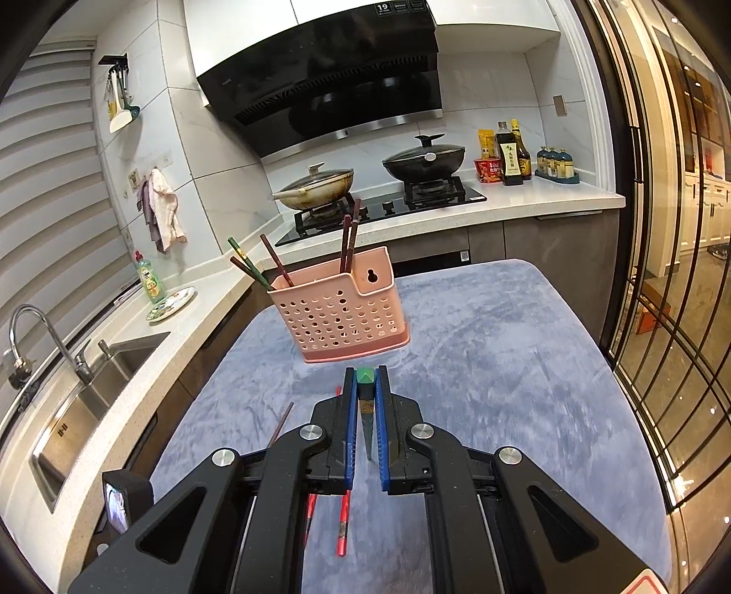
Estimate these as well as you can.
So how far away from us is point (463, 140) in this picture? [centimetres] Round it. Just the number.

112

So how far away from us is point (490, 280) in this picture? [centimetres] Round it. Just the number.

52

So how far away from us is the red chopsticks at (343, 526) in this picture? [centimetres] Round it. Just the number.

22

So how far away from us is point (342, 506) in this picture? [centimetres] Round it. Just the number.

24

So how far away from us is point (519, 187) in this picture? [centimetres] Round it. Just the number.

91

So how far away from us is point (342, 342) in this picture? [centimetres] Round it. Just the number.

44

